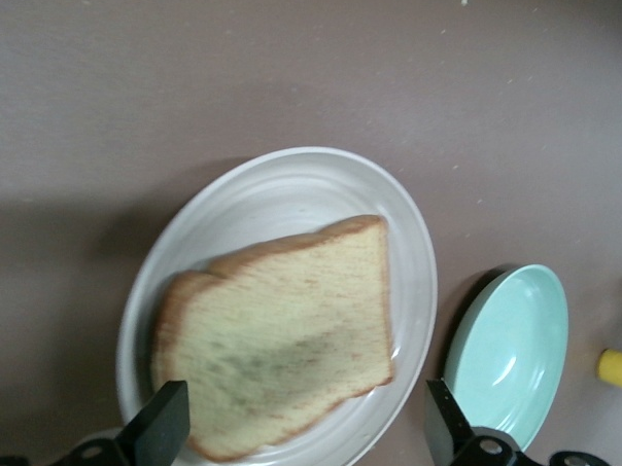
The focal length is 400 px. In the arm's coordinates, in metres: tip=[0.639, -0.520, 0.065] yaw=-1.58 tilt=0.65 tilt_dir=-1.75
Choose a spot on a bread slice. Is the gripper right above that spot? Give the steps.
Bread slice: at (275, 335)
Where the gripper would land: (255, 347)
Gap right in the picture ≈ 0.012 m
Gap up in the picture ≈ 0.002 m
Picture right, in the arm's axes = (cos(yaw), sin(yaw)) = (cos(-1.58), sin(-1.58)) = (-0.009, -1.000)
Picture up, in the arm's axes = (-sin(yaw), cos(yaw)) = (1.000, -0.009)
Move = gap right × picture right + gap up × picture up = 0.012 × (-0.009, -1.000) + 0.002 × (1.000, -0.009) = (0.002, -0.012) m
New position = tip + move = (0.639, -0.520) + (0.002, -0.012) = (0.641, -0.532) m
Length of the move = √(0.002² + (-0.012)²) = 0.012 m
Lined up (within 0.02 m)? 0.012 < 0.02, so yes
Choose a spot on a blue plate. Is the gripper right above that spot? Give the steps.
Blue plate: at (507, 354)
Where the gripper would land: (255, 347)
Gap right in the picture ≈ 0.283 m
Gap up in the picture ≈ -0.104 m
Picture right, in the arm's axes = (cos(yaw), sin(yaw)) = (cos(-1.58), sin(-1.58)) = (-0.009, -1.000)
Picture up, in the arm's axes = (-sin(yaw), cos(yaw)) = (1.000, -0.009)
Move = gap right × picture right + gap up × picture up = 0.283 × (-0.009, -1.000) + (-0.104) × (1.000, -0.009) = (-0.107, -0.282) m
New position = tip + move = (0.639, -0.520) + (-0.107, -0.282) = (0.532, -0.802) m
Length of the move = √((-0.107)² + (-0.282)²) = 0.302 m
Lined up (within 0.02 m)? 0.302 ≥ 0.02, so no
